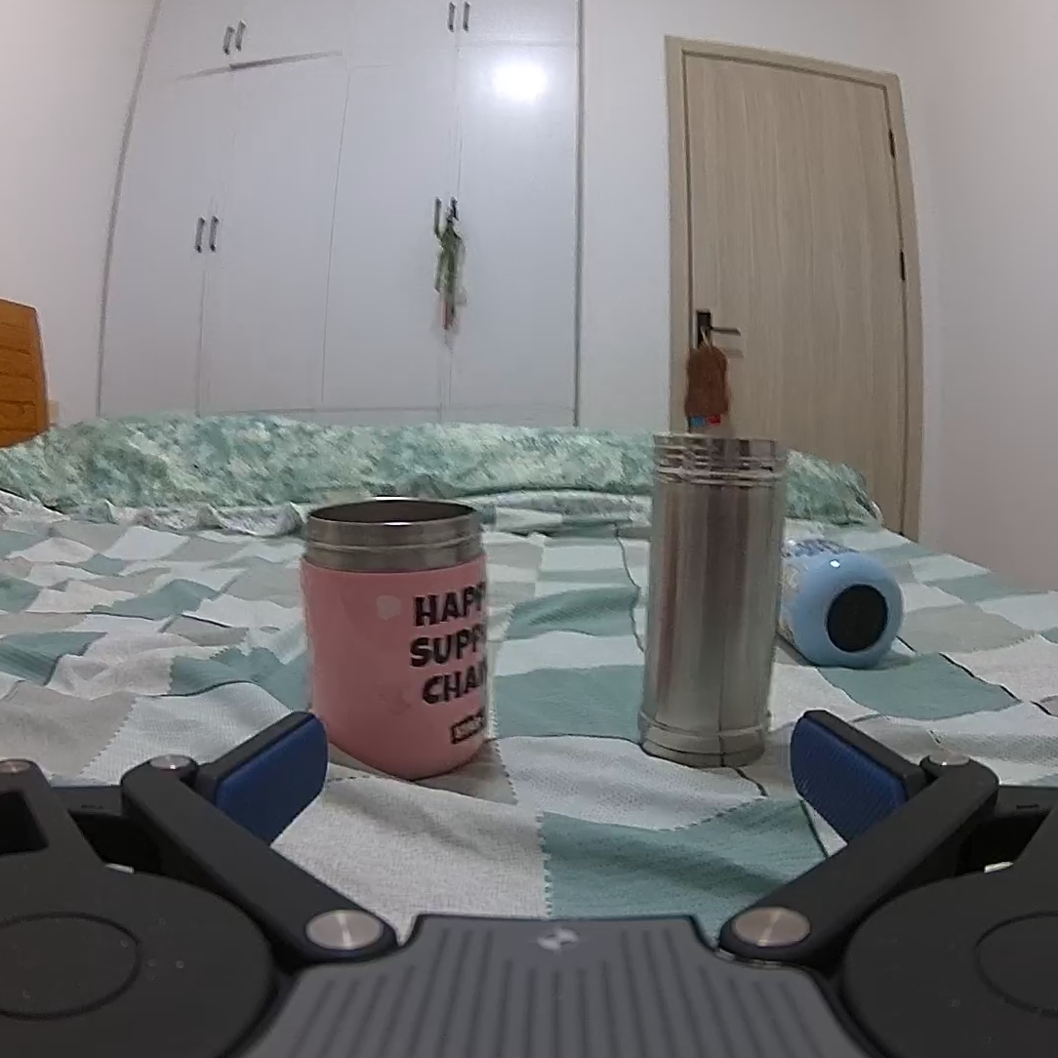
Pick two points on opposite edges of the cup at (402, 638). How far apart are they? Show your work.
True span ≈ 7.6 cm
Edges: (309, 640), (486, 638)
Span in the image = √((486 - 309)² + (640 - 638)²) = 177 px
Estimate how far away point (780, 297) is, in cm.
232.7
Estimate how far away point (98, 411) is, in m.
2.260
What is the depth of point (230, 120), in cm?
215.8
